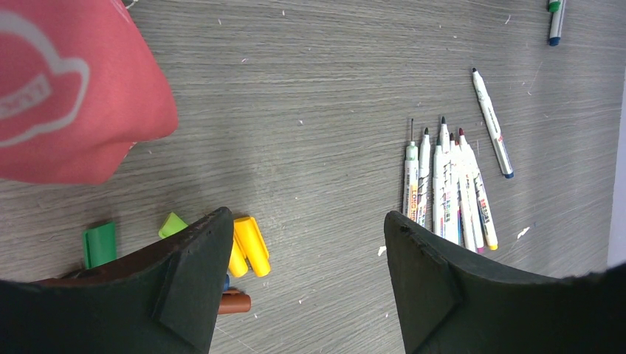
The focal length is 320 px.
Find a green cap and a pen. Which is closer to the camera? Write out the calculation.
Green cap: pixel (98, 247), depth ≈ 15.8 cm
Pen: pixel (479, 84), depth ≈ 30.4 cm
Comparison: 15.8 < 30.4
Closer to the camera: green cap
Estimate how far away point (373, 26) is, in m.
0.241
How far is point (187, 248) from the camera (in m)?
0.097
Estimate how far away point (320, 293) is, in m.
0.243
